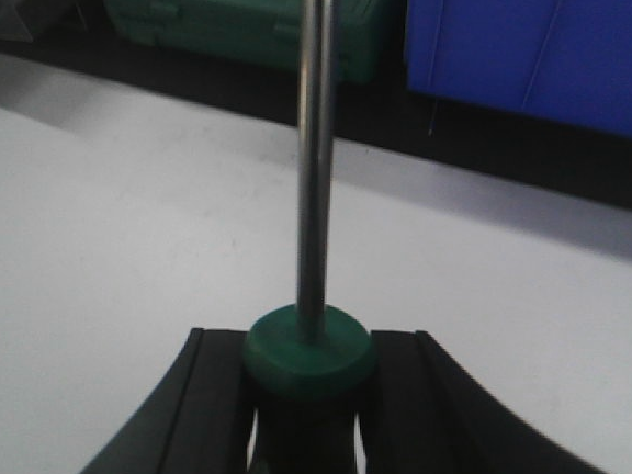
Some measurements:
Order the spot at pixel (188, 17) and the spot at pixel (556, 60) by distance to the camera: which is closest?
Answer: spot at pixel (556, 60)
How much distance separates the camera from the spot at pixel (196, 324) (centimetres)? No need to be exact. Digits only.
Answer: 50
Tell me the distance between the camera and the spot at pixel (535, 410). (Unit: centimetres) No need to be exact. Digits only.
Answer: 45
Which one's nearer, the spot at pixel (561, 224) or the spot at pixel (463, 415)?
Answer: spot at pixel (463, 415)
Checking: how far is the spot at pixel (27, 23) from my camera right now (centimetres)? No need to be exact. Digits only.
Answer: 61
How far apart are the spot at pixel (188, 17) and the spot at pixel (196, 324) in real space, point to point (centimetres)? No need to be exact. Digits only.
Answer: 36
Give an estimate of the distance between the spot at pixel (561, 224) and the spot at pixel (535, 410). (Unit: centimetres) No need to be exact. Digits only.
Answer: 20
